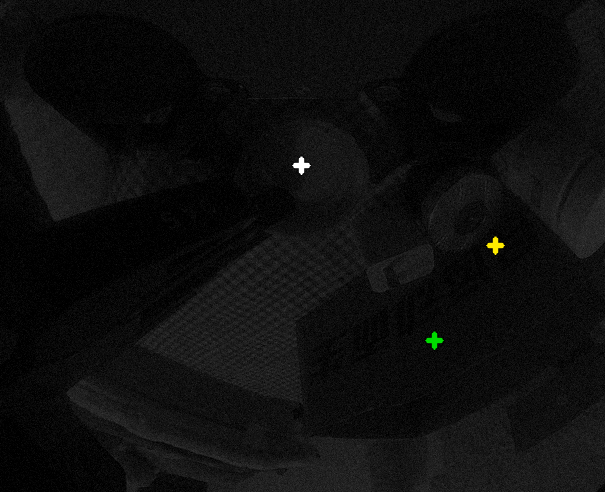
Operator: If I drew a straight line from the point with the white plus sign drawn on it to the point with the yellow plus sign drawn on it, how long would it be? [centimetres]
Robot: About 13.1 centimeters.
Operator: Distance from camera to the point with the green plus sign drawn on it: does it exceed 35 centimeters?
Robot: No.
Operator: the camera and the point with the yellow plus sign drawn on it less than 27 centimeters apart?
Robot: Yes.
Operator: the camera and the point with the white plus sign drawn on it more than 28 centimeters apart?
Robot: No.
